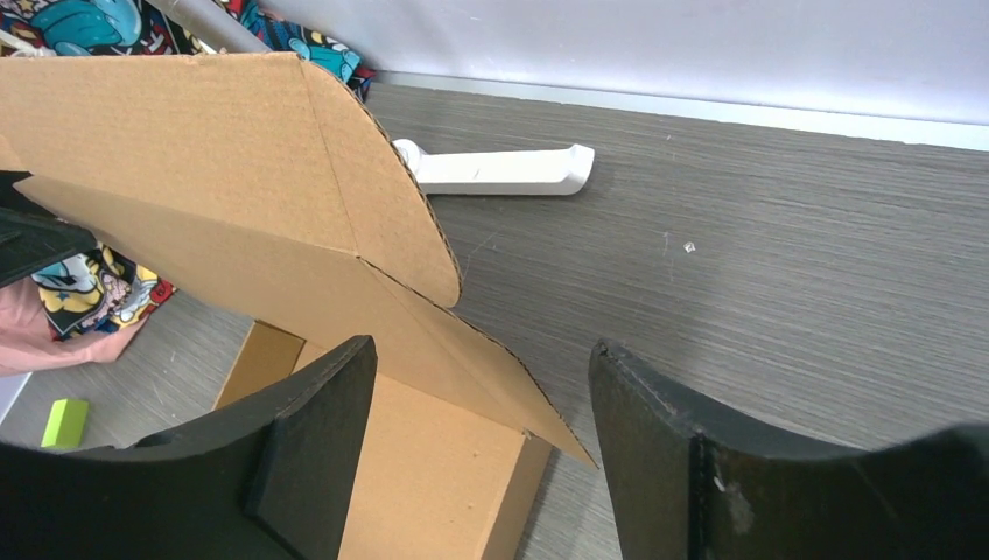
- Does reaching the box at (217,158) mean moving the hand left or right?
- Left.
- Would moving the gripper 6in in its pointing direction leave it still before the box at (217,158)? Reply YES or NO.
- NO.
